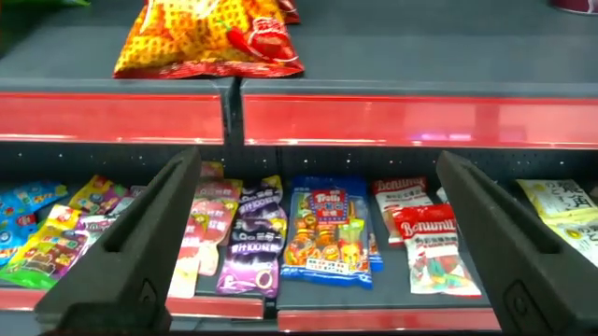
The distance between the lens and the spot at x=404, y=175 is 61 cm.
The z-distance from the camera to the spot at x=197, y=287 is 47 cm.
Between the spot at x=300, y=140 and the spot at x=520, y=174, the greater distance from the camera belongs to the spot at x=520, y=174.
The picture puts the spot at x=250, y=199 at a depth of 57 cm.
Looking at the spot at x=263, y=151 and the spot at x=200, y=285, what sits nearer the lens is the spot at x=200, y=285.
